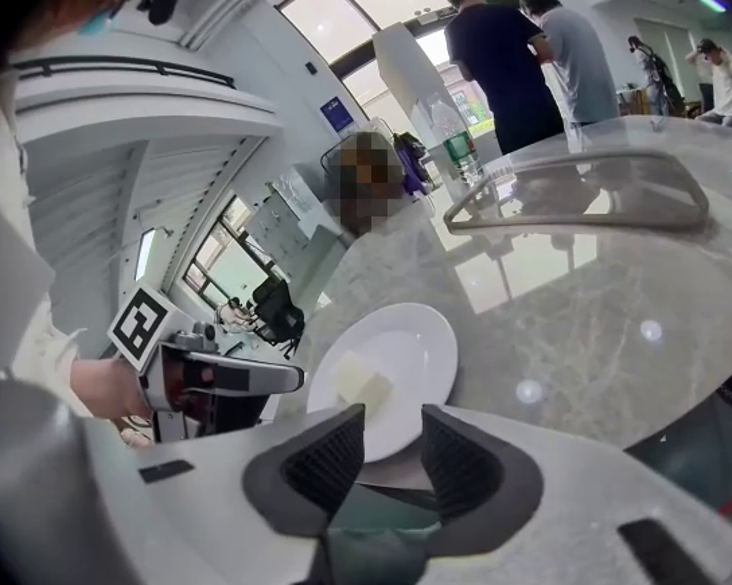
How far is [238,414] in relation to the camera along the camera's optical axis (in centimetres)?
17.7

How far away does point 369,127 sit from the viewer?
7.515 feet

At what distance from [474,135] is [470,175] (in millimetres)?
1493

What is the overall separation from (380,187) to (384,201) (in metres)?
0.203

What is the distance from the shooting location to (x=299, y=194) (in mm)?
2719

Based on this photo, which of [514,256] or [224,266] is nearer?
[514,256]

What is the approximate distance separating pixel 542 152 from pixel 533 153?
31 mm

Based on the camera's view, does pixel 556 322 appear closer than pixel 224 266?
Yes

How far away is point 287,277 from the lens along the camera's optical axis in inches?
145.62

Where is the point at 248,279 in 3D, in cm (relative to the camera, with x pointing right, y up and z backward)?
(-269.2, 32.5, -436.8)

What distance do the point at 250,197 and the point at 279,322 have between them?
2.403 metres

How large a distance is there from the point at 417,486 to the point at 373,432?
0.046 m

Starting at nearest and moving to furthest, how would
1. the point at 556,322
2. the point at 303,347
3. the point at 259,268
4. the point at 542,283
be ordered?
the point at 556,322
the point at 542,283
the point at 303,347
the point at 259,268

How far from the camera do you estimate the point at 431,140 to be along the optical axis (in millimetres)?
1699

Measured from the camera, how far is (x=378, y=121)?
89.07 inches

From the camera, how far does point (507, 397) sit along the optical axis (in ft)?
0.309

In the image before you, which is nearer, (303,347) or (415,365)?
(415,365)

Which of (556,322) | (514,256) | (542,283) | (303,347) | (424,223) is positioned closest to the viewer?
(556,322)

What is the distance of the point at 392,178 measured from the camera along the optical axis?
2.525 metres

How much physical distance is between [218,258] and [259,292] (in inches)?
128.68

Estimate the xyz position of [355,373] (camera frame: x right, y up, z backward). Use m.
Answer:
(-0.009, -0.067, -0.162)

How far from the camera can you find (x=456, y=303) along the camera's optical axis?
0.595 feet

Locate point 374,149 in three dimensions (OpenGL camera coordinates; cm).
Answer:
(8.0, 186.4, -236.6)
